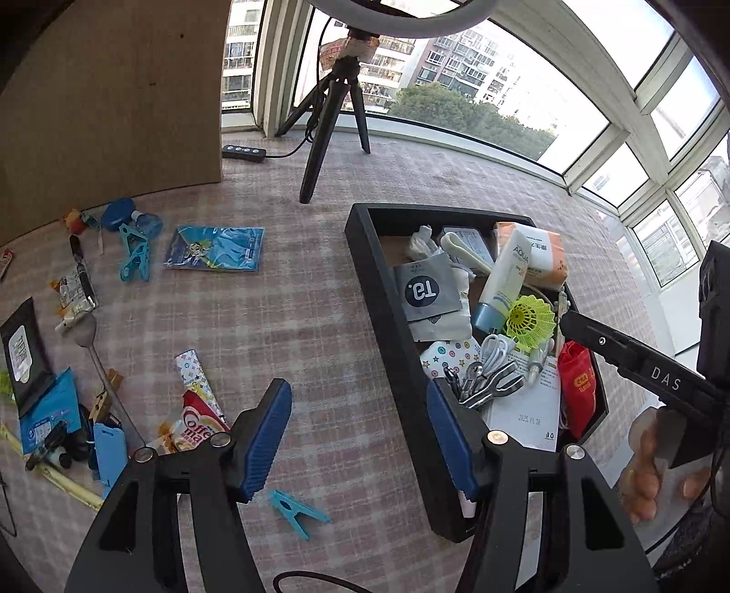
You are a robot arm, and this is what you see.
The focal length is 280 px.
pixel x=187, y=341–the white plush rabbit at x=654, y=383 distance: no white plush rabbit in this image
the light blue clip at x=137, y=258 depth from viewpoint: 22.9 cm
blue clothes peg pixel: x=297, y=511
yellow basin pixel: not in view
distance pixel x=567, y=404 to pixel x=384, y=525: 26.4 cm
